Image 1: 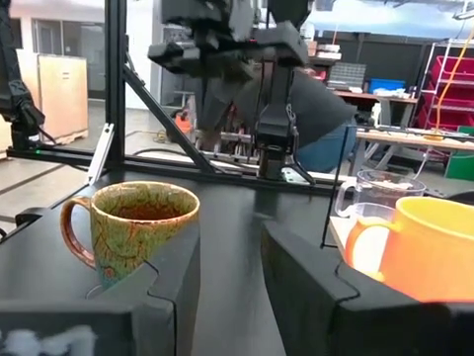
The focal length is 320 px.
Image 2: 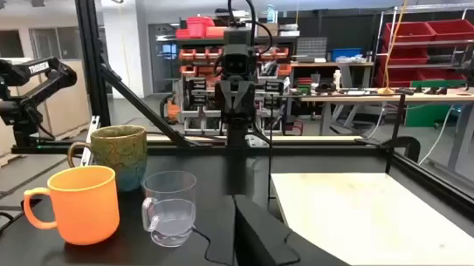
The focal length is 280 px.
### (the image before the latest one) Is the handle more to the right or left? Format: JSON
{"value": "left"}

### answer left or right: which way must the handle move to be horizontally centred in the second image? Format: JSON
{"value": "right"}

